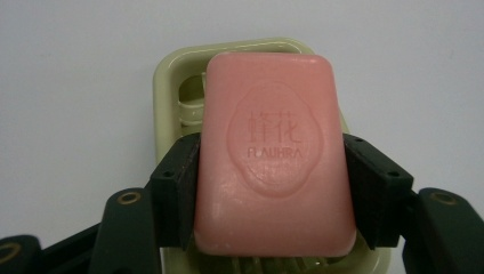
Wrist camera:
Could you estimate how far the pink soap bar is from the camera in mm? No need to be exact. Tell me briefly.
67 mm from the camera.
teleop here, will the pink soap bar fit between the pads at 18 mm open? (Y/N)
N.
